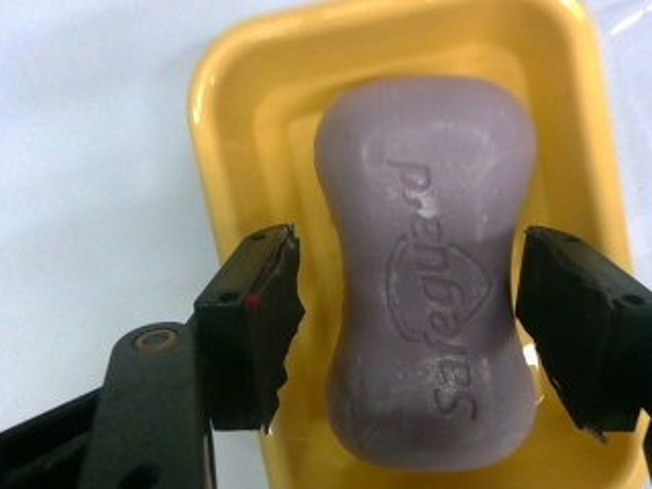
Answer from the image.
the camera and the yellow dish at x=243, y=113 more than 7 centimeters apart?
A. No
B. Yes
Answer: B
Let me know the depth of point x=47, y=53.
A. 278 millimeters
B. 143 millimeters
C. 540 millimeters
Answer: B
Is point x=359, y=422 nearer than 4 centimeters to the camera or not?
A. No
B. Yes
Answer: A
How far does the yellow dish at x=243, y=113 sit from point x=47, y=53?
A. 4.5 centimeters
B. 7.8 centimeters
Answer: B
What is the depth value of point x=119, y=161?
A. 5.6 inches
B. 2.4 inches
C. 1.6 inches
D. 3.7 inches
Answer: A
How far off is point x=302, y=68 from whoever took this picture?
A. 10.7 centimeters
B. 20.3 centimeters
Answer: A
